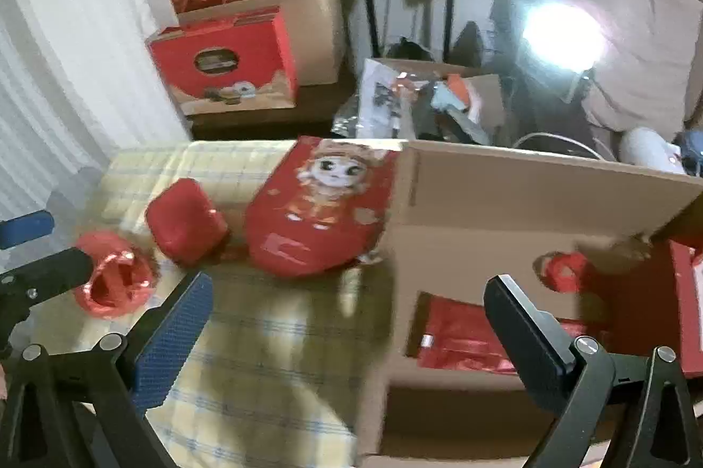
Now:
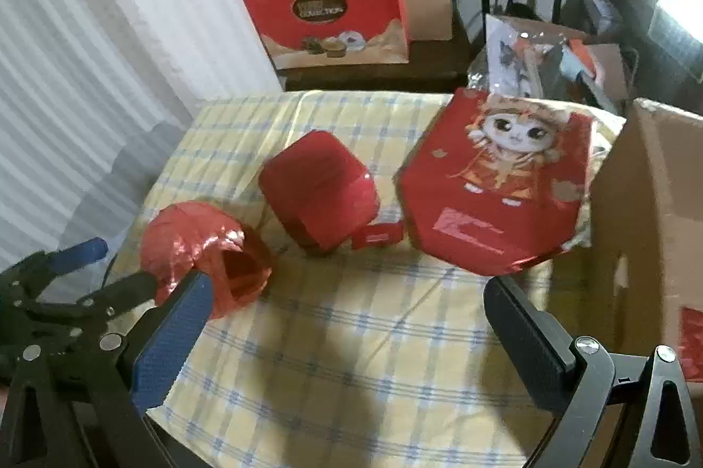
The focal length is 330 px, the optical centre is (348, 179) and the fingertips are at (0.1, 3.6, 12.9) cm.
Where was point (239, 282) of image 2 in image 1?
[132, 288]
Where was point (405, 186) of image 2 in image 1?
[249, 217]
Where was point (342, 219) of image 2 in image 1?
[199, 243]
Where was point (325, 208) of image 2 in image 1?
[187, 235]
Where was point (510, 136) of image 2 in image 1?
[331, 175]
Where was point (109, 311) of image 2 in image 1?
[30, 293]
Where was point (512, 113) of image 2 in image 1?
[336, 156]
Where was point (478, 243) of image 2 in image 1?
[290, 258]
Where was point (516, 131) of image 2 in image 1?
[336, 170]
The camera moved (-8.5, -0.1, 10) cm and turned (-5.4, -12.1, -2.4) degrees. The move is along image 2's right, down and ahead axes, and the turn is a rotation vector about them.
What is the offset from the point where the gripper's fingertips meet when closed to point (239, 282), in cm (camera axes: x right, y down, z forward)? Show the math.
Same point in image 1: (132, 288)
Lens distortion: too large to triangulate
Estimated depth ≈ 23.6 cm
Right of the camera ≈ -8.4 cm
Down from the camera ≈ 7.9 cm
From the fingertips = (right, down, depth) - fingertips = (-8.4, 7.9, 23.6) - (0.1, 3.6, 12.9) = (-8.5, 4.3, 10.7) cm
If I closed now, would that point be between the fingertips? no
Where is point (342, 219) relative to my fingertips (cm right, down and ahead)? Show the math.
Same point in image 1: (199, 243)
Lens distortion: too large to triangulate
Estimated depth ≈ 25.0 cm
Right of the camera = (x - centre x) × depth / focal length = (342 - 348) × 25.0 / 330 = -0.5 cm
Down from the camera = (y - centre y) × depth / focal length = (219 - 179) × 25.0 / 330 = 3.0 cm
From the fingertips = (right, down, depth) - fingertips = (-0.5, 3.0, 25.0) - (0.1, 3.6, 12.9) = (-0.6, -0.6, 12.1) cm
If I closed now, would that point be between the fingertips? no
